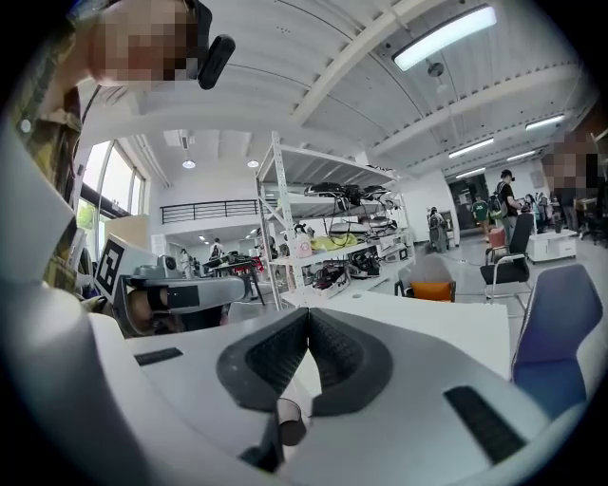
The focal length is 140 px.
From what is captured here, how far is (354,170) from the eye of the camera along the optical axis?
1.53 m

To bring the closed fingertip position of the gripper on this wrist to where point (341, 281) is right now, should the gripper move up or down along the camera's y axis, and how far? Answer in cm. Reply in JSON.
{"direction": "down", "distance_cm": 34.3}

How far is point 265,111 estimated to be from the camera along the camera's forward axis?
4.684ft

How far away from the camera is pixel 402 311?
50.7cm

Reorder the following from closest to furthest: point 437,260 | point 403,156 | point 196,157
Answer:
point 437,260 → point 403,156 → point 196,157

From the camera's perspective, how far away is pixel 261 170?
51.23 inches

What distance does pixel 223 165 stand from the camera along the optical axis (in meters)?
6.15

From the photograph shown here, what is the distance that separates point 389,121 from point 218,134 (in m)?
5.45

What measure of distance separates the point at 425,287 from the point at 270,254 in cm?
147.1

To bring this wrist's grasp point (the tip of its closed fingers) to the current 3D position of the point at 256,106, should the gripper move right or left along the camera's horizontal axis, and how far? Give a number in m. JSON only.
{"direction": "left", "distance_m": 0.640}

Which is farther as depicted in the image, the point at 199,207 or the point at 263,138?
the point at 199,207

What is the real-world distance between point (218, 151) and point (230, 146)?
1.871 feet

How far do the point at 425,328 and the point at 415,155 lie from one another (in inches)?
172.12

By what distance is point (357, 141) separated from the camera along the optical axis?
7.850 ft

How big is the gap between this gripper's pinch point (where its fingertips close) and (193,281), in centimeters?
10.1

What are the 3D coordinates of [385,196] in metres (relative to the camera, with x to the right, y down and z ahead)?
(0.952, -0.508, 1.632)

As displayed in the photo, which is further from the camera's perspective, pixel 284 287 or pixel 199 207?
pixel 199 207

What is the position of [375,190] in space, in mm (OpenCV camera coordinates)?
(833, -578, 1648)

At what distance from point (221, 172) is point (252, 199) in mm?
2076

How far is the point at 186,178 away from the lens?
5.22m

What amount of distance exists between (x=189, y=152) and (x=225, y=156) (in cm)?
156.7

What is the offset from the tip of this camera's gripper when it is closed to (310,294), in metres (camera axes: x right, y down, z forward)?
(0.020, 0.473, 1.135)

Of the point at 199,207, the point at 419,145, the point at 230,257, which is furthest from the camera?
the point at 199,207

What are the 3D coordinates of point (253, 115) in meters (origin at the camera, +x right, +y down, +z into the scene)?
(-0.663, -1.449, 1.343)

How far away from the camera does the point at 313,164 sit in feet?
4.26

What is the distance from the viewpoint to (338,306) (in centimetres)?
72.5

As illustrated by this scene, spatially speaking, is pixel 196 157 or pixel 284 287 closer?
pixel 284 287
